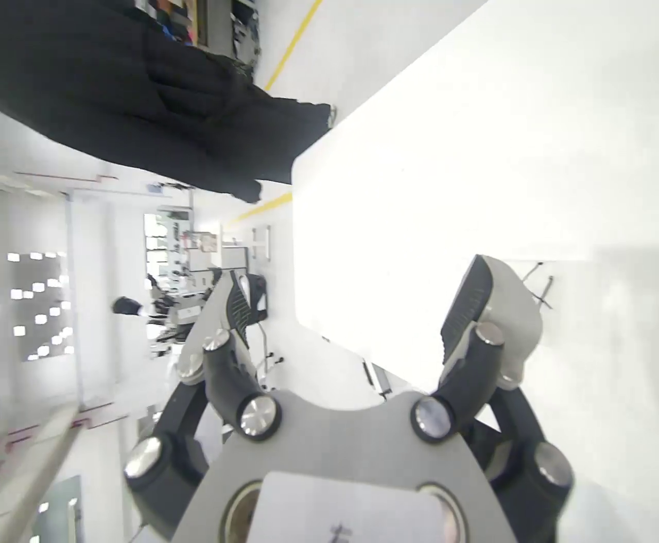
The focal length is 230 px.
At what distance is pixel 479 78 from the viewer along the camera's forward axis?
32.1 centimetres

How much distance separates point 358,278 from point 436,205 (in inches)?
9.91

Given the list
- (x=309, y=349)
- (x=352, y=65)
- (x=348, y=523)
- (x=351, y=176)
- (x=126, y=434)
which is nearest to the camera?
(x=348, y=523)

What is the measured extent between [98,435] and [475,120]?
22.601 ft

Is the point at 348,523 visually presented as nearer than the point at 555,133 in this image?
Yes

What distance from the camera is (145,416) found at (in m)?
4.518

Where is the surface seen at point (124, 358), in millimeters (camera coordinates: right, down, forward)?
(-4694, 2178, 4794)

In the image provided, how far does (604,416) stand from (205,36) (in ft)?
15.064

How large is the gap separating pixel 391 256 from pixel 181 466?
0.432m

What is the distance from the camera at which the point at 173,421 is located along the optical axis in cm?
6.9

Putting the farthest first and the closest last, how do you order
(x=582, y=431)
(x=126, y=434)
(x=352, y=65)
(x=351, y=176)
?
(x=126, y=434), (x=352, y=65), (x=351, y=176), (x=582, y=431)

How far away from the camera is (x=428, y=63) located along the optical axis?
377 millimetres

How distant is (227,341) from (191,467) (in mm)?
33

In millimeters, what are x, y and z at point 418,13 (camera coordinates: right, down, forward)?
(367, -1285, 1222)

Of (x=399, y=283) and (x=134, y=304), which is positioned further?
(x=134, y=304)

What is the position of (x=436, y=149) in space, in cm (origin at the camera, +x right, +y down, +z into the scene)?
(14.4, -17.2, 37.7)

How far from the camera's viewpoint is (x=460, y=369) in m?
0.069

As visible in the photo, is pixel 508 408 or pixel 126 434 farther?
pixel 126 434

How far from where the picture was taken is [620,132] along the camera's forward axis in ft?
0.731

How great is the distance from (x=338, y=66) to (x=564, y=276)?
212.7 cm

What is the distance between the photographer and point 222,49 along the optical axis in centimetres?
309.8

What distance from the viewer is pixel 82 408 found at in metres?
4.345

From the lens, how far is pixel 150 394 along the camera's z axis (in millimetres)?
4871
